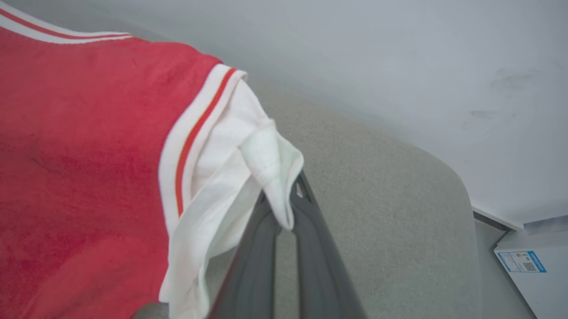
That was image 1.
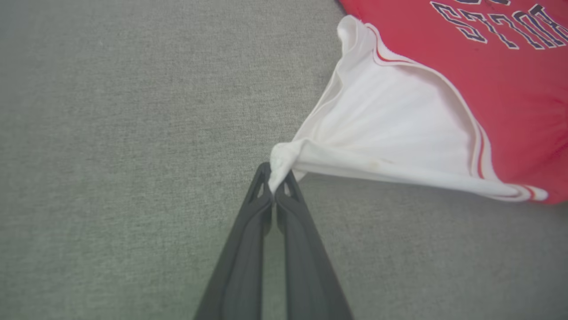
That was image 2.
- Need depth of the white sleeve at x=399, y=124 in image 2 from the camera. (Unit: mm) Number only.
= 146
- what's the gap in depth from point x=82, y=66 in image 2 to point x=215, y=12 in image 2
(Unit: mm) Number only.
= 32
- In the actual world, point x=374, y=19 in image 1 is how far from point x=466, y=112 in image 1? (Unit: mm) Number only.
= 301
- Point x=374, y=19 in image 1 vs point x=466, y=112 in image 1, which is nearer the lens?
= point x=374, y=19 in image 1
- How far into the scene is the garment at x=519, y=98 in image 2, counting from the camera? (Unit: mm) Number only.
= 158
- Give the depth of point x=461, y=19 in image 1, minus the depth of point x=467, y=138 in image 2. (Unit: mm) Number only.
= 204
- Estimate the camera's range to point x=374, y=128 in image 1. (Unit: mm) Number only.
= 405
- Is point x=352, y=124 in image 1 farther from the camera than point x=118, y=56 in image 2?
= Yep
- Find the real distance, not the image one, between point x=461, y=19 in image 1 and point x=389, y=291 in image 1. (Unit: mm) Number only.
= 442
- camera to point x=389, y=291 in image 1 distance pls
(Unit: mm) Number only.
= 260
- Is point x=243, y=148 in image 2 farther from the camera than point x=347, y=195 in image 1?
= Nope
